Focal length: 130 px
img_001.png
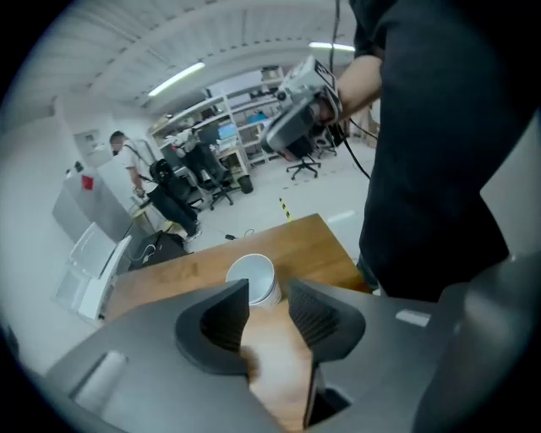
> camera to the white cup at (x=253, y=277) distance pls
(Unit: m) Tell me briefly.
0.21 m.
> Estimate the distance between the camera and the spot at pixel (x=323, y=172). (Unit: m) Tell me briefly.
About 2.09 m from the camera.
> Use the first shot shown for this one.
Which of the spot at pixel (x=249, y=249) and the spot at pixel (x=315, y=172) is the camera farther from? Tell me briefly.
Farther: the spot at pixel (x=315, y=172)
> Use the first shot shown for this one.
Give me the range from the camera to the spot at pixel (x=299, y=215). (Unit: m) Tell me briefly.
1.52 m, roughly.
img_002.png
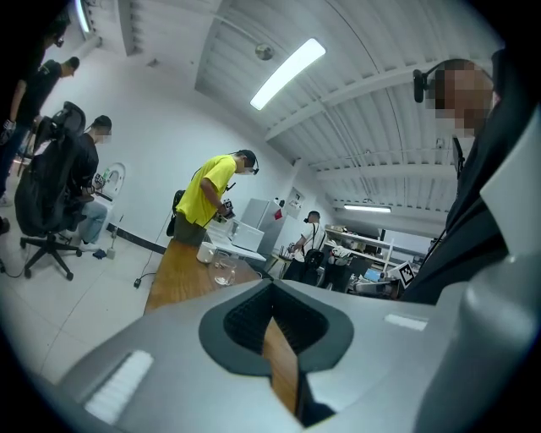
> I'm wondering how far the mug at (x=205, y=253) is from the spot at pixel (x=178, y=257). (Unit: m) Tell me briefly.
Roughly 0.14 m in a straight line.
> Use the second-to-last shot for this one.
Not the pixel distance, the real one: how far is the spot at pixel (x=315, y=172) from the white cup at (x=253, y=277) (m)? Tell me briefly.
About 2.14 m apart.
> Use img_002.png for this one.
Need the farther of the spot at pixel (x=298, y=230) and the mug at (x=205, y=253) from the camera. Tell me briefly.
The spot at pixel (x=298, y=230).
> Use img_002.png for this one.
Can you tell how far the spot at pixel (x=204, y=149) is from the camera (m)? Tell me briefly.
The camera is 1.73 m from the spot at pixel (x=204, y=149).
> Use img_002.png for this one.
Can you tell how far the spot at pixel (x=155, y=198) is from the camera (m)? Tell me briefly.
1.43 m from the camera.
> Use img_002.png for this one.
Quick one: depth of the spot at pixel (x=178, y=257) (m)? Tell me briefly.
It's 0.55 m away.
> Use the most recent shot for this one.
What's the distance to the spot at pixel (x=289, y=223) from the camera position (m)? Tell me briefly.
2.70 m.
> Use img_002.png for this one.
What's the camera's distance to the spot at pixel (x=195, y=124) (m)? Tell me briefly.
Roughly 1.58 m from the viewpoint.
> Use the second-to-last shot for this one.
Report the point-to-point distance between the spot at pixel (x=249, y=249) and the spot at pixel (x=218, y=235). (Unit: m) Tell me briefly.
It comes to 1.45 m.
